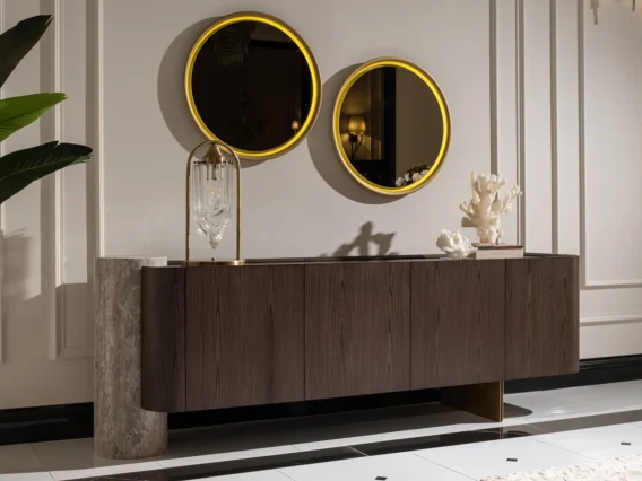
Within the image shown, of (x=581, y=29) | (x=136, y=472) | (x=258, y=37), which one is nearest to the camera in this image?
(x=136, y=472)

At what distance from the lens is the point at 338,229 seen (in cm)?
409

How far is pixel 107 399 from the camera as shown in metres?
3.26

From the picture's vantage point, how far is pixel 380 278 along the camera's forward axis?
11.4ft

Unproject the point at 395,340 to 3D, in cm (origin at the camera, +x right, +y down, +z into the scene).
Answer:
(31, 42, 353)

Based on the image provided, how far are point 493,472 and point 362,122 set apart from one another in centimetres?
184

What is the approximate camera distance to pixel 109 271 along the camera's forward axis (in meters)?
3.25

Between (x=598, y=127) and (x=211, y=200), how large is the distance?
8.01 feet

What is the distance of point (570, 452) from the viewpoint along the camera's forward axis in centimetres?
327

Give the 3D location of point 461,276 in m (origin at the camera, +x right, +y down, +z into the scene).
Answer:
(0.61, 0.16, 3.66)

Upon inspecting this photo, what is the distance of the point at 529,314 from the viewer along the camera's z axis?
3.81m

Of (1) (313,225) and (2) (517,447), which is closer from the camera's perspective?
(2) (517,447)

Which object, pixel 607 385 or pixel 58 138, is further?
pixel 607 385

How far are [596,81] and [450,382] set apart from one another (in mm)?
2154

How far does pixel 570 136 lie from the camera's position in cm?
471

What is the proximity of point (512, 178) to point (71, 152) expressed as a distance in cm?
255

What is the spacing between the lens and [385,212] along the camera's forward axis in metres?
4.21

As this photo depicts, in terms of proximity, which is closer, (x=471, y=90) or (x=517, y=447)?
(x=517, y=447)

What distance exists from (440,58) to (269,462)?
227 centimetres

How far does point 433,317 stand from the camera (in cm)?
360

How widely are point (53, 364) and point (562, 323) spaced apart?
7.48 feet

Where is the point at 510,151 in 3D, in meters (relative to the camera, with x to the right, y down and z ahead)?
(1.02, -0.48, 4.52)

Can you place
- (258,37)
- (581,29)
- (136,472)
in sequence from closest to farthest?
(136,472), (258,37), (581,29)
